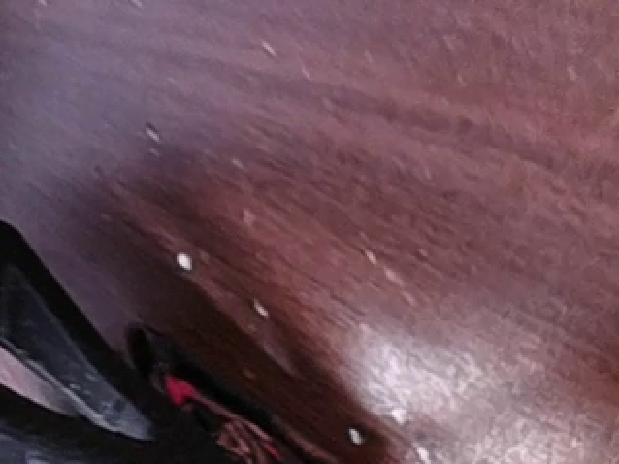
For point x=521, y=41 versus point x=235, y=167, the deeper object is point x=235, y=167.
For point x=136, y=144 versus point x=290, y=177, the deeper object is point x=136, y=144.
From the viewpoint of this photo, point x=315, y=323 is 4.3 inches away.
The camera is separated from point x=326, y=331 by 4.2 inches.
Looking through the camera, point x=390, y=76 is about 3.8 inches away.
